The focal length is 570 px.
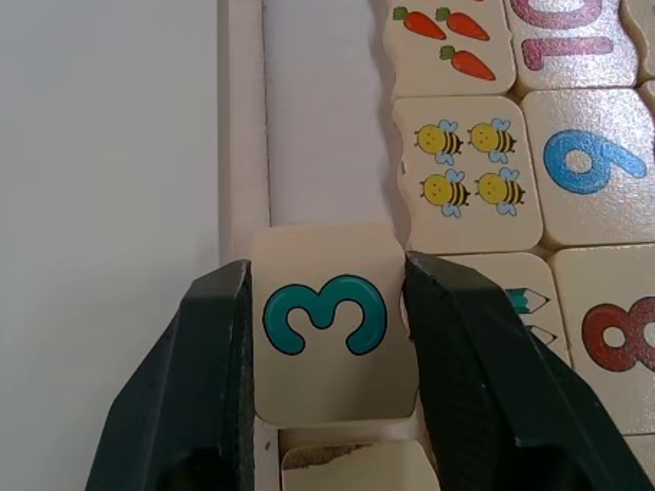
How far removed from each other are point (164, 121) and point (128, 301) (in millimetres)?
42

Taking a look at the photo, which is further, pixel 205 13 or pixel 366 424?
pixel 205 13

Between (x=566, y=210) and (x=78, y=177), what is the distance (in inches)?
4.11

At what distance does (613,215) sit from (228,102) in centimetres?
8.6

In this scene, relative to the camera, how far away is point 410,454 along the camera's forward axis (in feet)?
0.345

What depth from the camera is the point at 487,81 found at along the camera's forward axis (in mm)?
129

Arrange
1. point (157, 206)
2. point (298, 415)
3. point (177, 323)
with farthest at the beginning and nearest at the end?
point (157, 206)
point (298, 415)
point (177, 323)

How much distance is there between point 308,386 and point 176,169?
0.056 metres

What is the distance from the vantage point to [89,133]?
123 millimetres

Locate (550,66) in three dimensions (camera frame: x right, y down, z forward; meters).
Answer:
(0.050, -0.041, 0.131)

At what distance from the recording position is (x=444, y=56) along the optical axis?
13.0 cm

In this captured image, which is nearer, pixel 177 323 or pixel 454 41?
pixel 177 323

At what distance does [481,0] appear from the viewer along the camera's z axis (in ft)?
0.444

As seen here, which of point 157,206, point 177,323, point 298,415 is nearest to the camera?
point 177,323

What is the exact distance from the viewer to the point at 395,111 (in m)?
0.126

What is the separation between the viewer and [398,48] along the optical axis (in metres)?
0.131

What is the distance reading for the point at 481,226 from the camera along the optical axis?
11.9 centimetres

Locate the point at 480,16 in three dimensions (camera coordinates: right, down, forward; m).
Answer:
(0.036, -0.054, 0.134)

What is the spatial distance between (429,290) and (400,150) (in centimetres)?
4.5

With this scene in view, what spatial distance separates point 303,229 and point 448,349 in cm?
3.5

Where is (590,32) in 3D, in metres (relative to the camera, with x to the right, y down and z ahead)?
(0.061, -0.050, 0.134)

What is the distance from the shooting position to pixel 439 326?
83 millimetres

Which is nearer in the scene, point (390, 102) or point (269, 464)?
point (269, 464)
